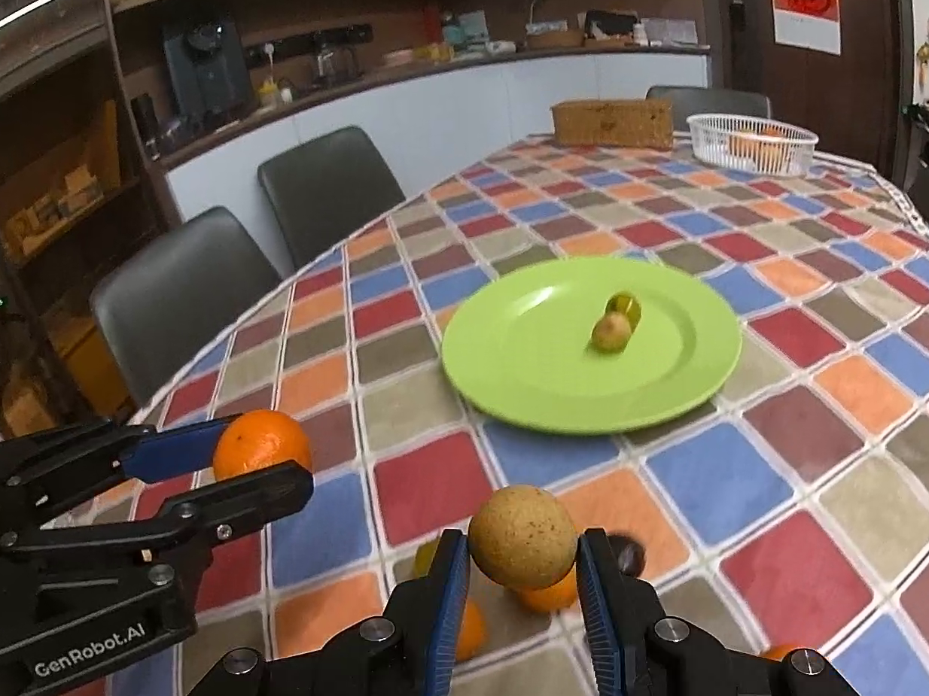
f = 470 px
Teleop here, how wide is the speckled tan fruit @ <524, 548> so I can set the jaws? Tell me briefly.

To grasp the speckled tan fruit @ <524, 548>, the gripper must open about 1.1 inches.

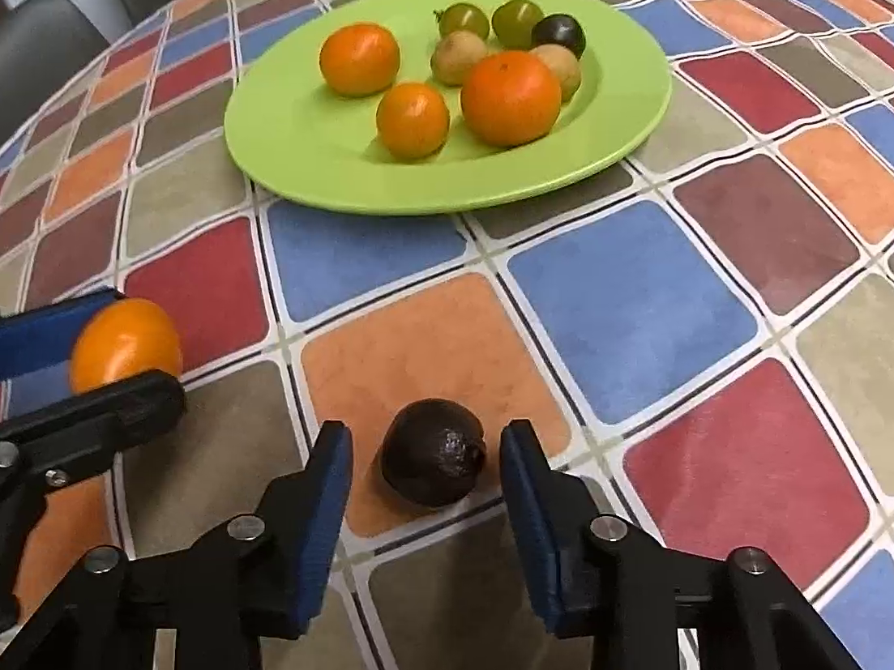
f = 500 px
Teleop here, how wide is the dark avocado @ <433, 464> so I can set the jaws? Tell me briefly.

To grasp the dark avocado @ <433, 464>, the gripper must open about 1.0 inches.

